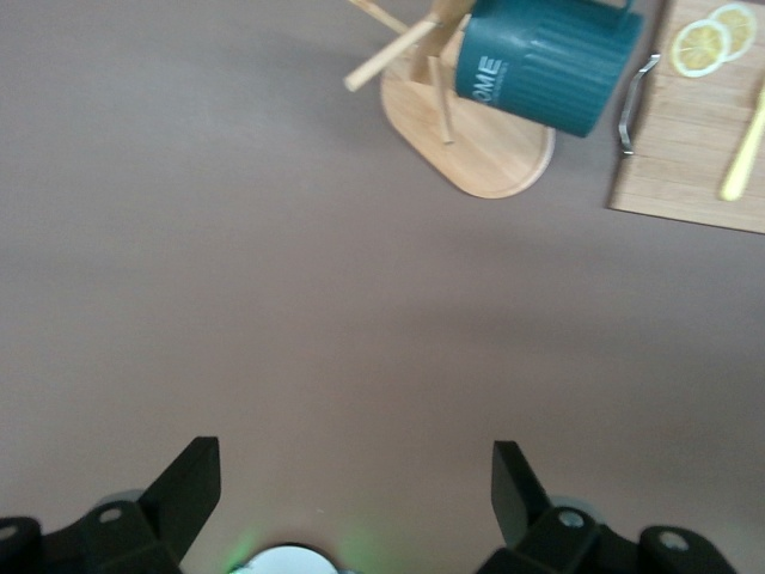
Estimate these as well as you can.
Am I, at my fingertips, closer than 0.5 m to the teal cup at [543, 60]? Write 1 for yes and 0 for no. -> 1
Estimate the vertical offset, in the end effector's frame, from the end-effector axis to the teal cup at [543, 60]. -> 0.192 m up
